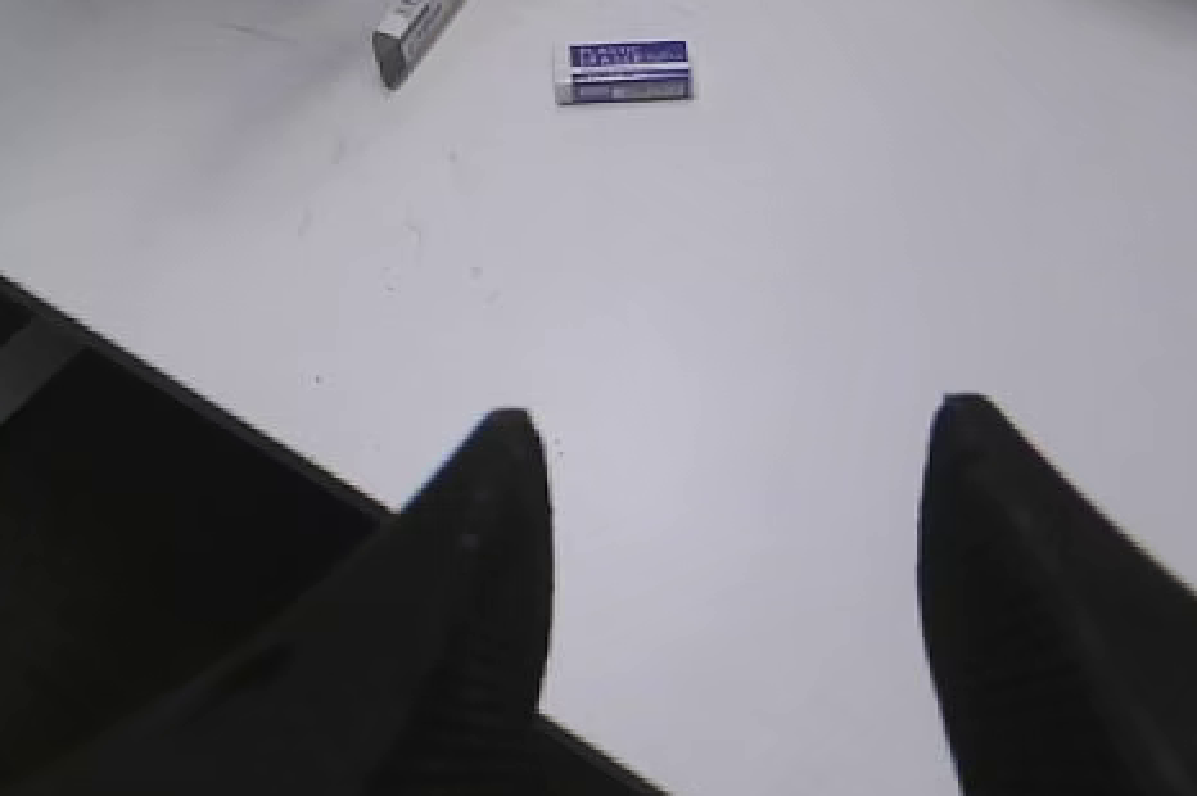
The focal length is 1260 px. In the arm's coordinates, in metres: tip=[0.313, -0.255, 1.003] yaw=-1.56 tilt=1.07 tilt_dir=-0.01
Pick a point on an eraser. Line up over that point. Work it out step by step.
Eraser: pixel (643, 70)
Spot straight below the gripper: below the picture
Offset right in the picture ≈ -0.023 m
Offset up in the picture ≈ 0.259 m
Picture right, in the arm's axes = (cos(yaw), sin(yaw)) = (cos(-1.56), sin(-1.56)) = (0.011, -1.000)
Picture up, in the arm's axes = (-sin(yaw), cos(yaw)) = (1.000, 0.011)
Move = offset right × picture right + offset up × picture up = -0.023 × (0.011, -1.000) + 0.259 × (1.000, 0.011) = (0.259, 0.026) m
Target = tip + move = (0.313, -0.255) + (0.259, 0.026) = (0.572, -0.229) m
Length of the move = √(0.259² + 0.026²) = 0.260 m
Lined up to begin with (within 0.02 m)? 0.260 ≥ 0.02, so no
